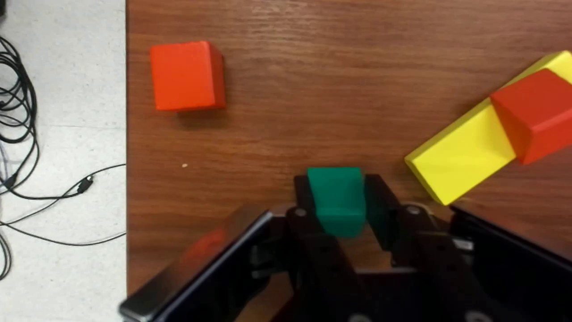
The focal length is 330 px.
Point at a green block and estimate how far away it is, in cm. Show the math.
Position in the image: (336, 182)
Endpoints: (335, 167), (338, 236)
Apparent span = √((338 - 335)² + (236 - 167)²) = 69 px
Real span ≈ 3.7 cm
Distance = focal length · real span / apparent span = 330 · 3.7 / 69 = 17.7 cm
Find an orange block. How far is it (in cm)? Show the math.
Position in the image: (185, 63)
Endpoints: (153, 79), (223, 73)
Apparent span = √((223 - 153)² + (79 - 73)²) = 70 px
Real span ≈ 3.4 cm
Distance = focal length · real span / apparent span = 330 · 3.4 / 70 = 16.0 cm
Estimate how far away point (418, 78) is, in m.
0.18
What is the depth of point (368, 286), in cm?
9.0
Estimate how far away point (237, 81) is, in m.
0.18
